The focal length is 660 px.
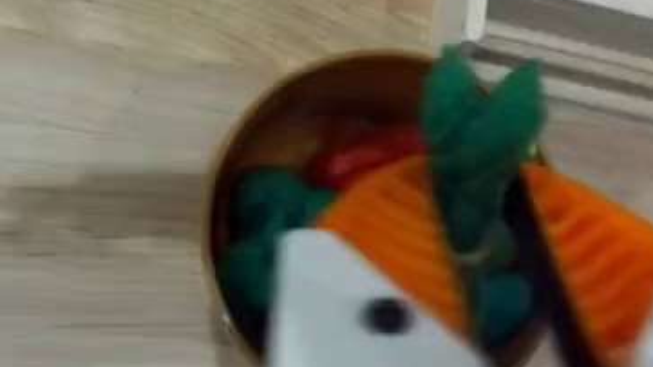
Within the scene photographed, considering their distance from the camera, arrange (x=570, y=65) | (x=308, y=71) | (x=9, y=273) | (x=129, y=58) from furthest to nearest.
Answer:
1. (x=570, y=65)
2. (x=129, y=58)
3. (x=9, y=273)
4. (x=308, y=71)

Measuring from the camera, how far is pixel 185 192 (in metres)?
0.320

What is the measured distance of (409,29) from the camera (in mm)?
361

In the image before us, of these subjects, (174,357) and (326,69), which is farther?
(174,357)

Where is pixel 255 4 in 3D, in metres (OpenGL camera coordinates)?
(-0.037, 0.094, -0.342)

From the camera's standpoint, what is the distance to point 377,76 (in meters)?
0.265

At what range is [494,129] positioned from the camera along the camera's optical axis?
0.180 m

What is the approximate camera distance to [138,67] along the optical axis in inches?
12.73

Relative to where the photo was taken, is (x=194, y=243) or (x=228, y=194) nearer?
(x=228, y=194)

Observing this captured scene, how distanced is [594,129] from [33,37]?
0.304 metres

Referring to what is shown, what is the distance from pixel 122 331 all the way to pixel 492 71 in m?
0.232

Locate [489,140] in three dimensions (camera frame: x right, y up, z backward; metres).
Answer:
(0.044, 0.012, -0.179)

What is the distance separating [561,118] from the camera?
375 millimetres

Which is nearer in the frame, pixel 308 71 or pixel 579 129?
pixel 308 71

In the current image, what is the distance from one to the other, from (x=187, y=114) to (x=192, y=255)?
2.75 inches

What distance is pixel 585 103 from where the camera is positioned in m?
0.372

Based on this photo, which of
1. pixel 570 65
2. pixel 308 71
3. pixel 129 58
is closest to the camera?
pixel 308 71

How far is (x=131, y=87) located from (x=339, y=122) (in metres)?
0.107

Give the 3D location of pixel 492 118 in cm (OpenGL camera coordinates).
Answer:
(4.5, 1.8, -18.0)

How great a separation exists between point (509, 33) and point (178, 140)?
6.91 inches

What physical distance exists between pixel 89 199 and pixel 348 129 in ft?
0.415

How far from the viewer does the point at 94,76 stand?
318 mm

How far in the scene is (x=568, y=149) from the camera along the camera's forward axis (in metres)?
0.372
